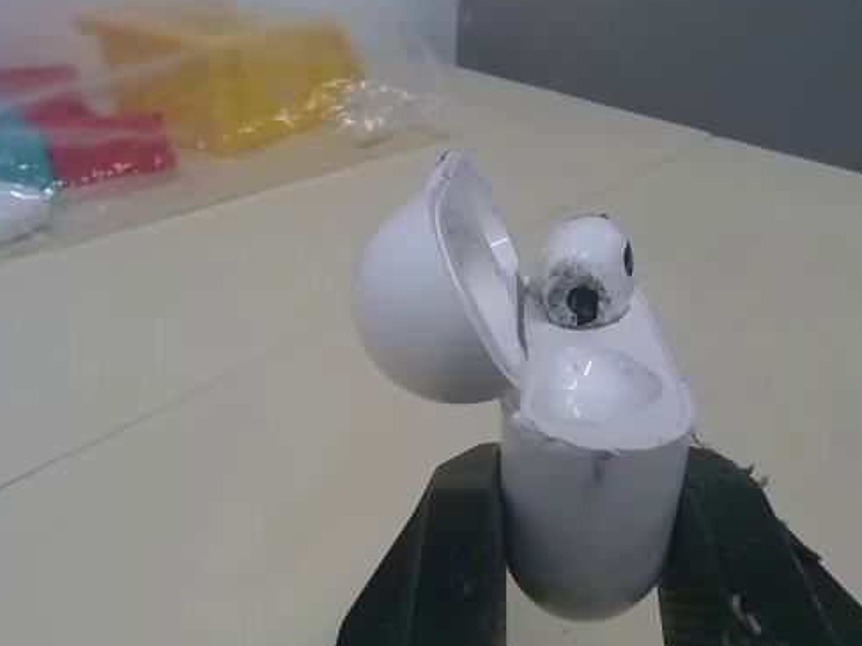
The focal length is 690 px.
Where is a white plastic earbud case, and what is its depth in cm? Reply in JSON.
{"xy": [597, 407], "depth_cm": 6.9}
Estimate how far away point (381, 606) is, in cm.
6.4
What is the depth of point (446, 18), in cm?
78.8
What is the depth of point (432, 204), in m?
0.07
